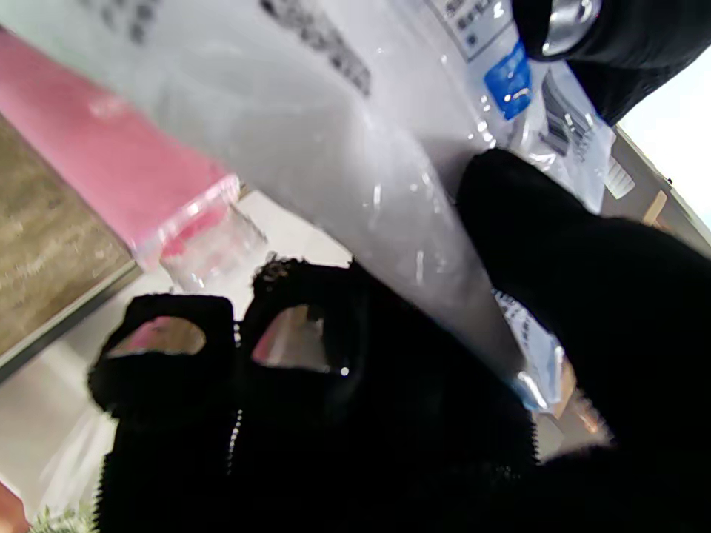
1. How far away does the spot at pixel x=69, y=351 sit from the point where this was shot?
~543 mm.
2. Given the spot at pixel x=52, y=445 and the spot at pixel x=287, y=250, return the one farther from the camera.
The spot at pixel x=287, y=250.
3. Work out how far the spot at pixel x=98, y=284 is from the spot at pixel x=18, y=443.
~214 mm.
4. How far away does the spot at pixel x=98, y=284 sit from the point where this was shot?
~493 mm.
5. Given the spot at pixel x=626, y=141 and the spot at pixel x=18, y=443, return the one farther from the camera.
The spot at pixel x=626, y=141.
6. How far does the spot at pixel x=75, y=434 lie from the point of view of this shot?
~521 mm.
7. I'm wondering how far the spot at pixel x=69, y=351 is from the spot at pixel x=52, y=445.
~112 mm.
